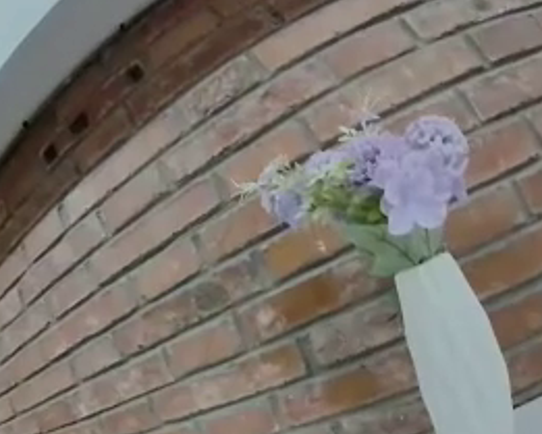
the point at (210, 127) camera range ... 17.2 inches
the point at (254, 219) camera range ... 15.9 inches
the point at (372, 219) camera range ... 9.5 inches
the point at (403, 221) camera range ... 8.3 inches
the point at (376, 302) camera range ... 14.3 inches
the point at (221, 329) camera range ... 15.3 inches
